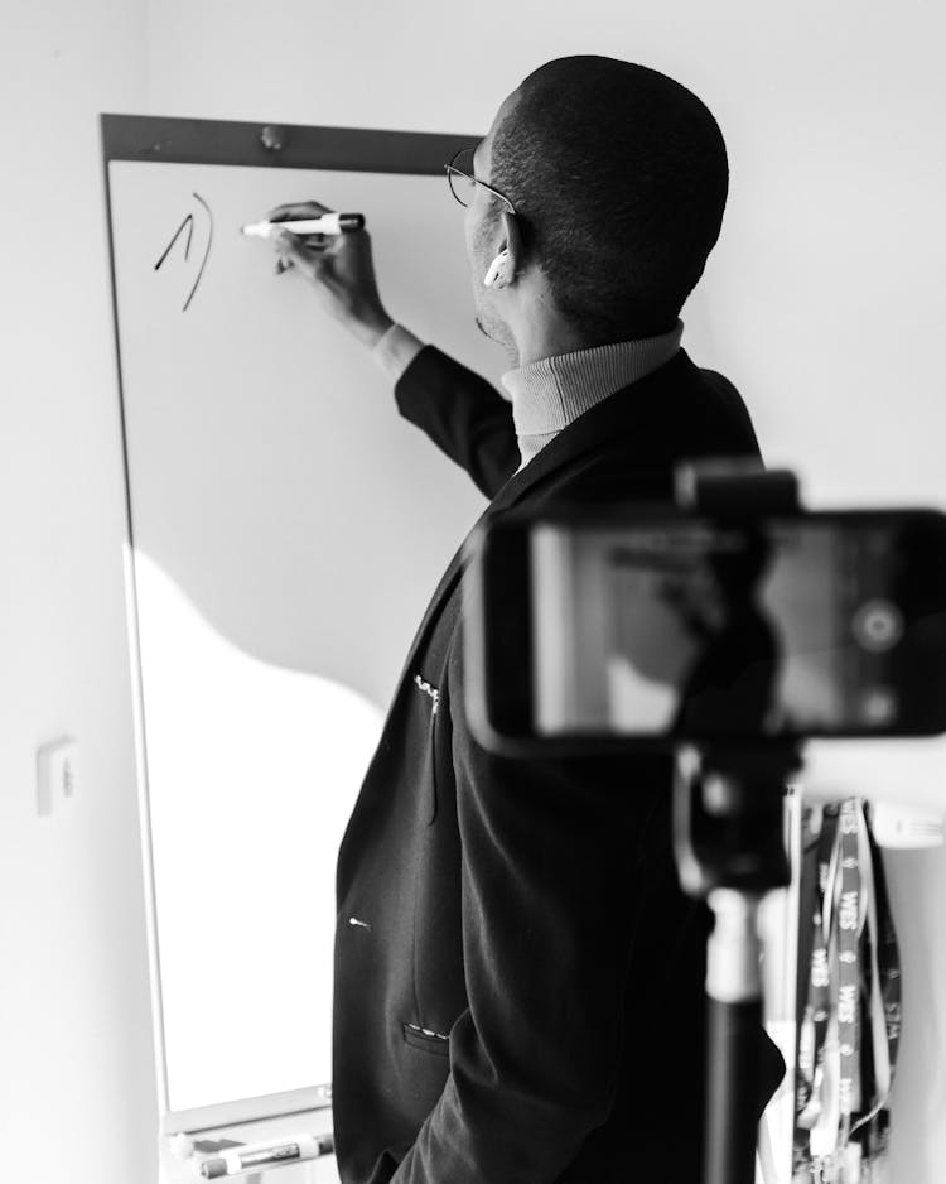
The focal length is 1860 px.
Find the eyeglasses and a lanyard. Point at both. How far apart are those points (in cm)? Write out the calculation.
Eyeglasses: at (468, 181), depth ≈ 162.2 cm
Lanyard: at (848, 1004), depth ≈ 202.1 cm
Offset in the image plane ≈ 90.4 cm
Depth offset = 202.1 - 162.2 = 39.9 cm
Distance = sqrt(offset in the image plane^2 + depth offset^2) = sqrt(90.4^2 + 39.9^2) = 98.8 cm
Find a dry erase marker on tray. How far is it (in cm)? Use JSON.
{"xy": [266, 1155], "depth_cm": 170.5}
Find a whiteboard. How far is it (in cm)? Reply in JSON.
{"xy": [266, 583], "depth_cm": 174.5}
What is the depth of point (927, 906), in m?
2.142
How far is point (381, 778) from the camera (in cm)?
148.1
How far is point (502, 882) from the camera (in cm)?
126.7
